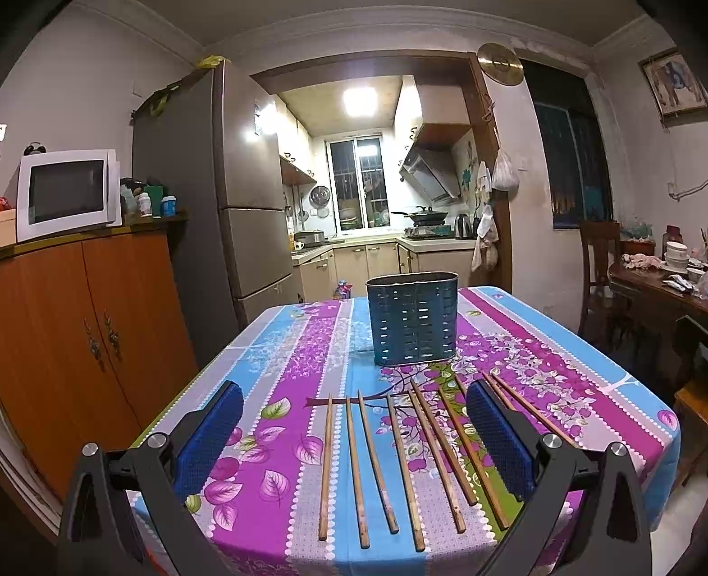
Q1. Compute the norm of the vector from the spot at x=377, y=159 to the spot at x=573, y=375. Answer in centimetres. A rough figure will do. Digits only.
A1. 386

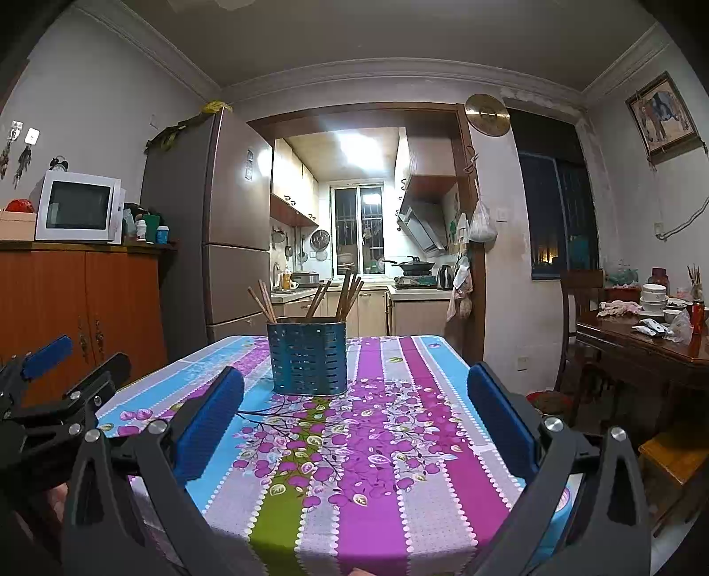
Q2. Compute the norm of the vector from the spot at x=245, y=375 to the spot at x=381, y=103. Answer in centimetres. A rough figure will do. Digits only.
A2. 187

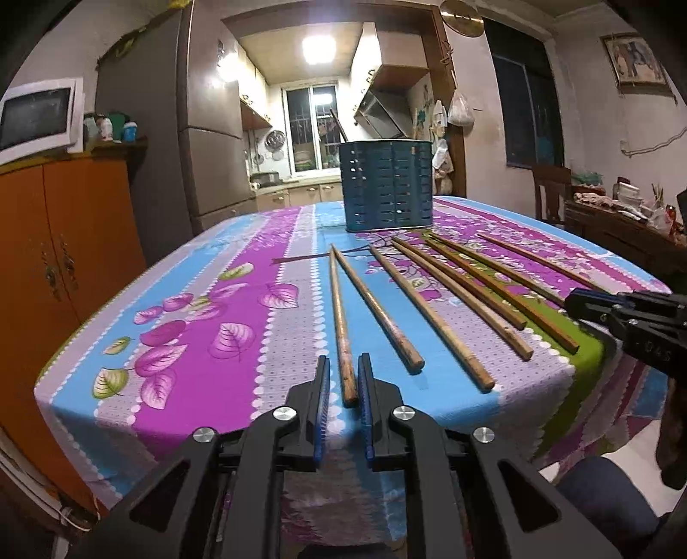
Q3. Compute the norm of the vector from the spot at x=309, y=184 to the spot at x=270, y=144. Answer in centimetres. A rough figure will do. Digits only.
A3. 92

